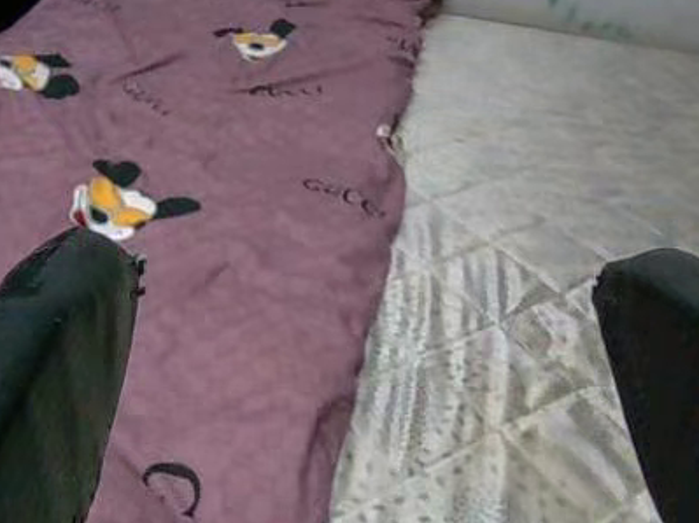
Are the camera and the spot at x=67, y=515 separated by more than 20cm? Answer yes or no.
No

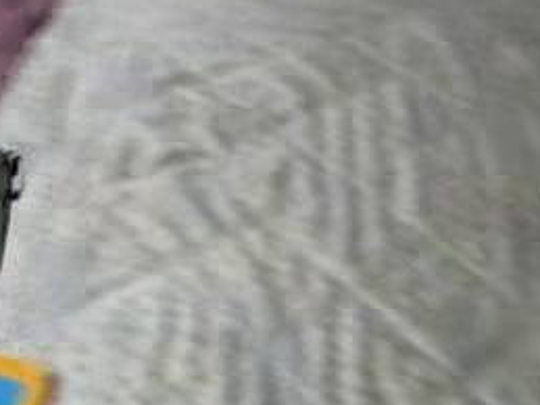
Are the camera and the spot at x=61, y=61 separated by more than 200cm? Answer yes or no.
No

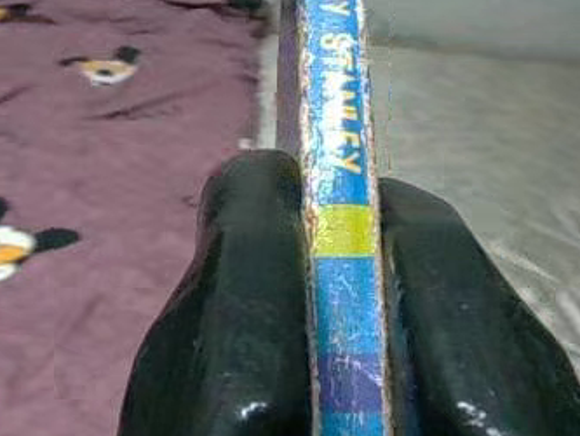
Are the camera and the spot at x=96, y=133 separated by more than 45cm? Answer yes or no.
Yes

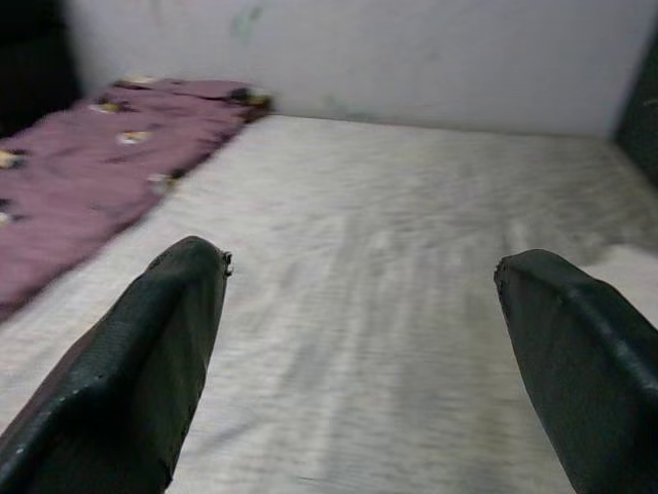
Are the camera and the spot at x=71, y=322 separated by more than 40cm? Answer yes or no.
Yes

